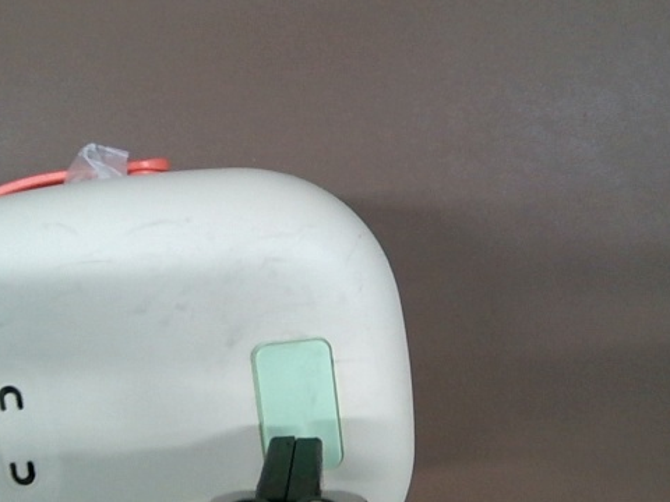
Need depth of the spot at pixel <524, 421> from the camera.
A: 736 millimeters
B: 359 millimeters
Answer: B
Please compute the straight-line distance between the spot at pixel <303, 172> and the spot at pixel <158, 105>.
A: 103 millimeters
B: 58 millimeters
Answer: A
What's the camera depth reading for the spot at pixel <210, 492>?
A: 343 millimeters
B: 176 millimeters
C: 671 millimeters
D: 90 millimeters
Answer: B
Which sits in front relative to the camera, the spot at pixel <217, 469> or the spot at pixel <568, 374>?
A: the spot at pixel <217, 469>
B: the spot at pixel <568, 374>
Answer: A
